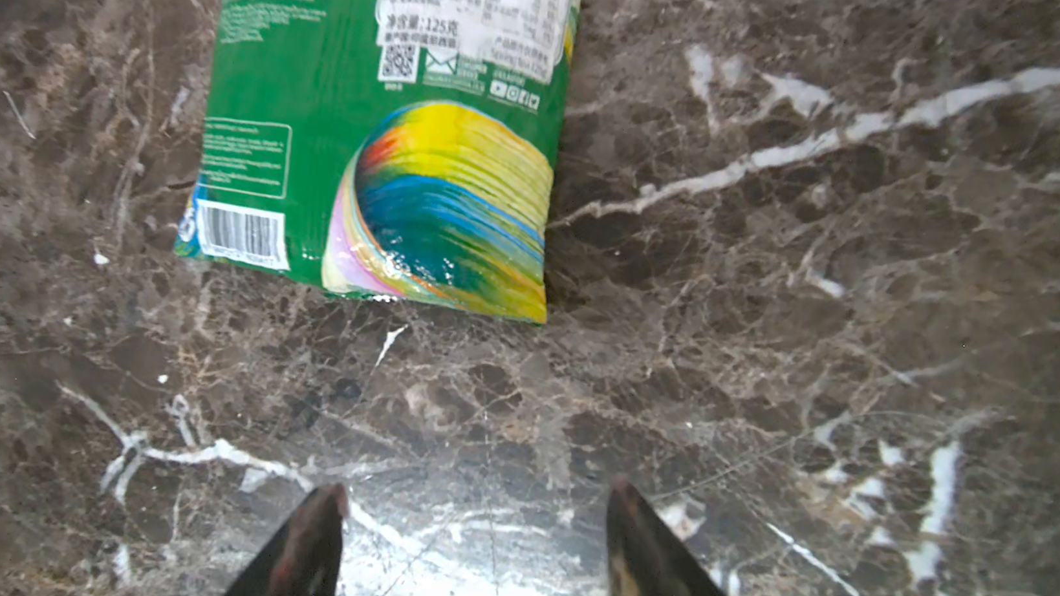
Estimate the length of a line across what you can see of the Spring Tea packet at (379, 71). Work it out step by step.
True span ≈ 11.4 cm
Endpoints: (216, 48), (564, 97)
Span in the image = √((564 - 216)² + (97 - 48)²) = 351 px
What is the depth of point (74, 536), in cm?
19.0
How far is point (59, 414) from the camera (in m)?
0.192
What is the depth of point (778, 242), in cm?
13.4
